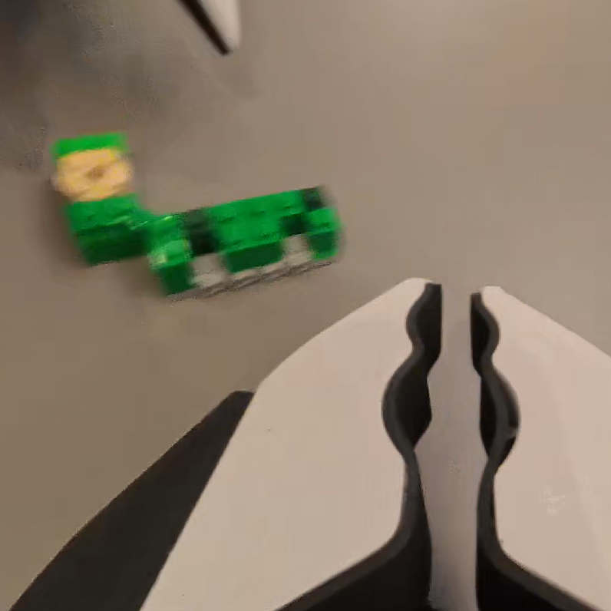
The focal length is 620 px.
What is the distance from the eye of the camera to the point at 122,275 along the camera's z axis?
18.6 centimetres

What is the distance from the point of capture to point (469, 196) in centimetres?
20.5

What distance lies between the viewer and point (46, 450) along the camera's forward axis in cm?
16.2

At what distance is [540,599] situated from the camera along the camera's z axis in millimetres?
61
